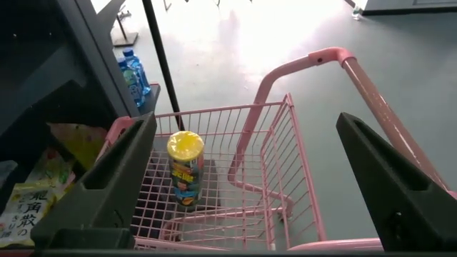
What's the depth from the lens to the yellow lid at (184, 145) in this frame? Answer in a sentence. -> I'd estimate 44.2 cm.
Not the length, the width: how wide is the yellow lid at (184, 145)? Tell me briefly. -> About 6.8 cm.
